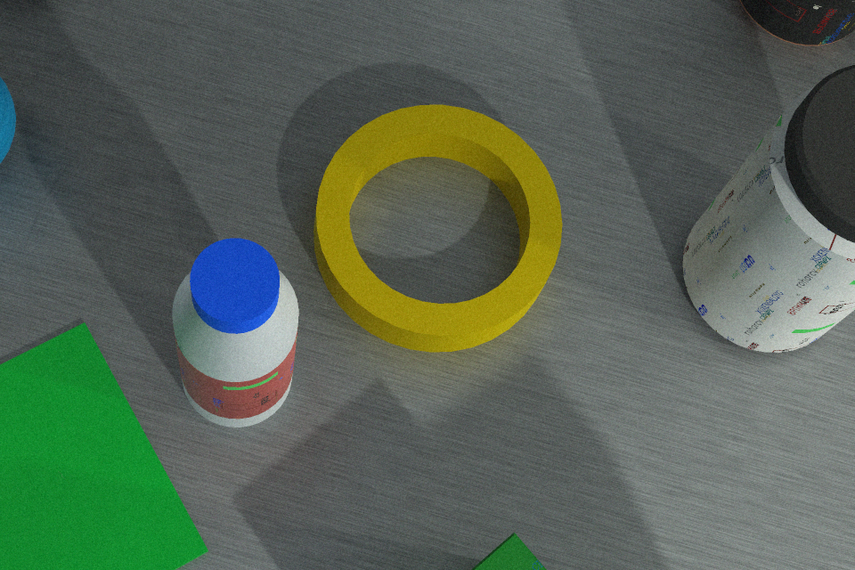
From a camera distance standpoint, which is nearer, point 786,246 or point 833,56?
point 786,246

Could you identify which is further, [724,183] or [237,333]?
[724,183]

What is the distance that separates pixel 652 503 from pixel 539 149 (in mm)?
164

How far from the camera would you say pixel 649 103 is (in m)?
0.669

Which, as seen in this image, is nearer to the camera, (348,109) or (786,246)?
(786,246)

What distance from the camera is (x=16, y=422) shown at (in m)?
0.587

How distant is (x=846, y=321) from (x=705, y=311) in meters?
0.069

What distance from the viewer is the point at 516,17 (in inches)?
26.59

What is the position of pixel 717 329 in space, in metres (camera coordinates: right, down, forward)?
(0.124, 0.019, 0.628)

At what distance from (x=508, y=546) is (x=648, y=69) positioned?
0.834 feet

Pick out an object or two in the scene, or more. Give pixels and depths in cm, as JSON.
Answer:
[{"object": "bottle", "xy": [235, 333], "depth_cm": 50.2}]

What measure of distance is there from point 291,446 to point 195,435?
0.039 metres

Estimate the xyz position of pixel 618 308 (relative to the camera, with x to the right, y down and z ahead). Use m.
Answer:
(0.082, 0.010, 0.635)

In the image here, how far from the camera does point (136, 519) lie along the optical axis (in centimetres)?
58.0

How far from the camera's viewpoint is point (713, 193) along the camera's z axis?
2.159 feet

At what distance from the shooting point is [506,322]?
1.996ft

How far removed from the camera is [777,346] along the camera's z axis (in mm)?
621

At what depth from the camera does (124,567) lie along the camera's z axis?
573 millimetres
